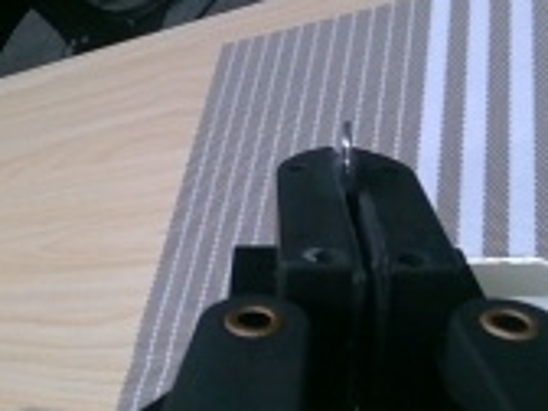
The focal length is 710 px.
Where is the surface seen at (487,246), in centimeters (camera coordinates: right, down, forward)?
(9.4, 1.8, 31.5)

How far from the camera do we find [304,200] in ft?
0.313

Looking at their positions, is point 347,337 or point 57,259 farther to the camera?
point 57,259

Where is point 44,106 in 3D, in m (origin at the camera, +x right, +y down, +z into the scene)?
(-0.186, -0.081, 0.565)

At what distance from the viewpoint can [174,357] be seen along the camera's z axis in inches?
14.55

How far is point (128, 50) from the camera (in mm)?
546

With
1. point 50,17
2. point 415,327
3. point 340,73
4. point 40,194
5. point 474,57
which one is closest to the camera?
point 415,327

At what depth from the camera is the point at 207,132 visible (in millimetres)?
449

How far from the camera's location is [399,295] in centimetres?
7.8

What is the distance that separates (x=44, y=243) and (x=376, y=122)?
0.239m

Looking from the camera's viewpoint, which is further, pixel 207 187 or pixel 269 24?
pixel 269 24

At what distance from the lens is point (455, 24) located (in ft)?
1.278

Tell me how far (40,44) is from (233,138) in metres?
1.516

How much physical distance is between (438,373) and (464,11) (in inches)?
13.74

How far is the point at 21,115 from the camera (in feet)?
1.892

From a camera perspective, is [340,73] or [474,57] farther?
[340,73]

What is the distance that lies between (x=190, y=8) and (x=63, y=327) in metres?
1.521

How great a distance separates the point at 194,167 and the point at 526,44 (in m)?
0.205

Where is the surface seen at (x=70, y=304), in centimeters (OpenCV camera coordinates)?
(-12.3, 6.0, 43.1)

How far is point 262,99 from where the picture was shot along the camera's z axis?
43.8 cm

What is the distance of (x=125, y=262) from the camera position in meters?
0.426

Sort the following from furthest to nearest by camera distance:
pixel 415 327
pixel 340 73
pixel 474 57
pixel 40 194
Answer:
pixel 40 194
pixel 340 73
pixel 474 57
pixel 415 327

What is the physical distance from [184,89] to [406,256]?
41.9 centimetres
